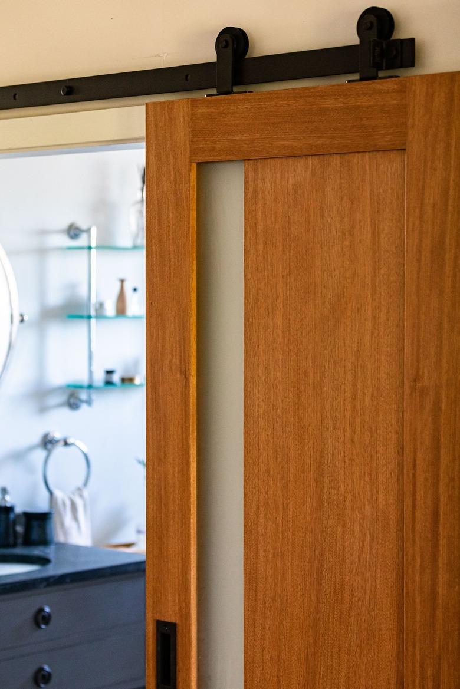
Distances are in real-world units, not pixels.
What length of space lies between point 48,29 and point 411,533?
1.18 meters

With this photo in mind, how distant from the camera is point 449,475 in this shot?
1324 mm

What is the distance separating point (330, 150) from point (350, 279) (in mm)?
214

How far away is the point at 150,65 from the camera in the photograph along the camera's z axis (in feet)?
5.25

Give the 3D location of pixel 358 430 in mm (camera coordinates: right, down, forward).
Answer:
(210, 140, 1392)

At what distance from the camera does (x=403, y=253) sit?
4.45 ft

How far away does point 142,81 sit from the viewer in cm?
159

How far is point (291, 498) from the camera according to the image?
4.72ft

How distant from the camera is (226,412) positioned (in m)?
1.53

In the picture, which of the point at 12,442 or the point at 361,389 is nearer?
the point at 361,389

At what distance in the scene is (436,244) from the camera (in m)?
1.32

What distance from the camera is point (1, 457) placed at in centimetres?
311

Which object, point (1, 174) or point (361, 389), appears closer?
point (361, 389)

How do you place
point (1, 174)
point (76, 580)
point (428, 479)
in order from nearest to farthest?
point (428, 479)
point (76, 580)
point (1, 174)

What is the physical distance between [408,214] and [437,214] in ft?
0.15

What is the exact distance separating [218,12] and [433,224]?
1.87 feet

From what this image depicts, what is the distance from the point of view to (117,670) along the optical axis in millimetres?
2678

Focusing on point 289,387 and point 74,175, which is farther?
point 74,175

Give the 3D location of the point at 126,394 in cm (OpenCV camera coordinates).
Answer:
(-42, 20, 344)

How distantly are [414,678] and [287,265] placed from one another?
2.27ft

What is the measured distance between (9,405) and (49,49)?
1711 mm

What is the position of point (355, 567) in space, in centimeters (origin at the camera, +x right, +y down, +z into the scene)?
(20, 36, 139)

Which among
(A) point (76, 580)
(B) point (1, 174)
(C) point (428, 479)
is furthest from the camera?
(B) point (1, 174)
